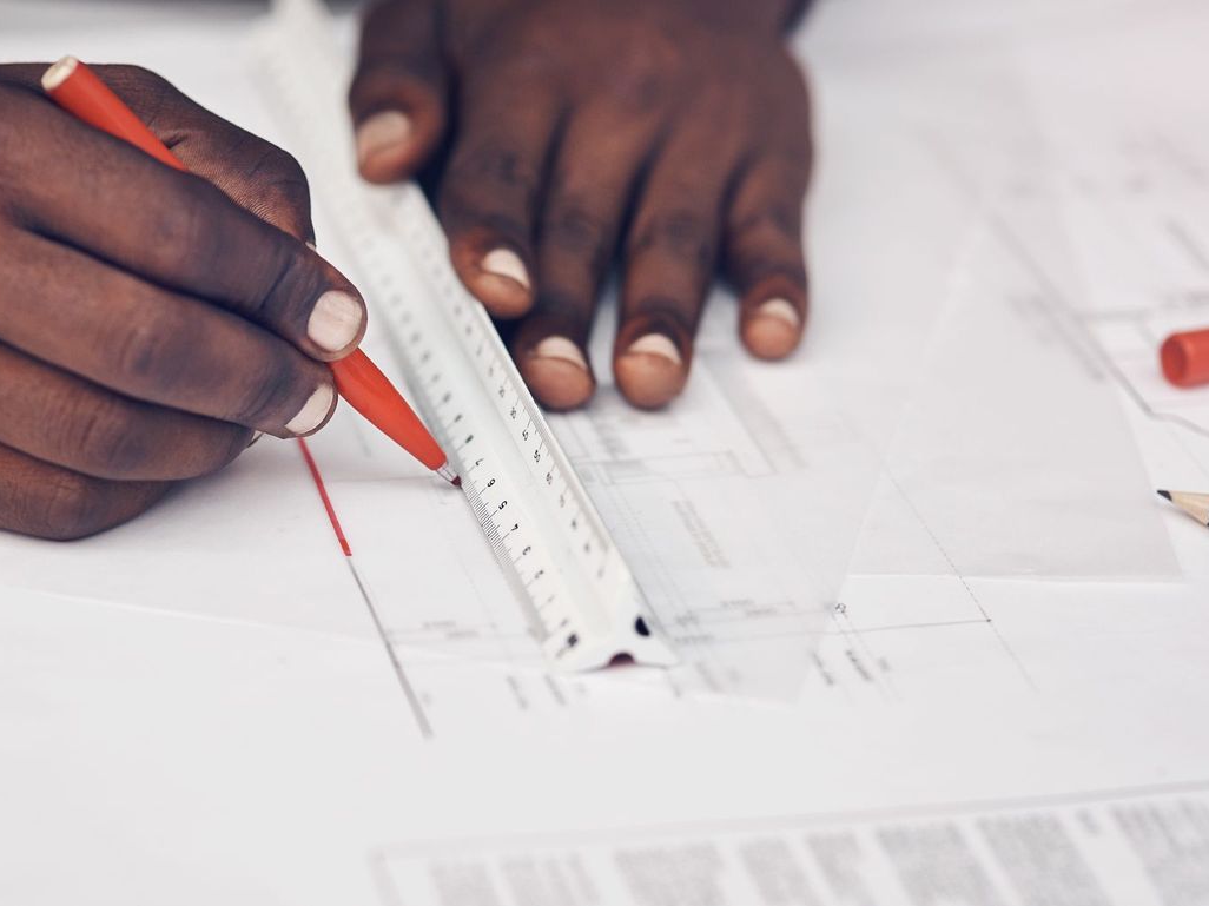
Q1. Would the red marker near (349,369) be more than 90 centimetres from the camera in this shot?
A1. Nope

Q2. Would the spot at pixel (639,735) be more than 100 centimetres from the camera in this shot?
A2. Nope

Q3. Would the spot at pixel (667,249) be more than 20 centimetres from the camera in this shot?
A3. Yep

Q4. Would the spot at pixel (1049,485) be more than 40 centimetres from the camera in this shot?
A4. Yep

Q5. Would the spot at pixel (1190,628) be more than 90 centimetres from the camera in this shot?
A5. Nope

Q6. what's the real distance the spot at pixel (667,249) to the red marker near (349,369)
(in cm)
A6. Roughly 13.0 centimetres

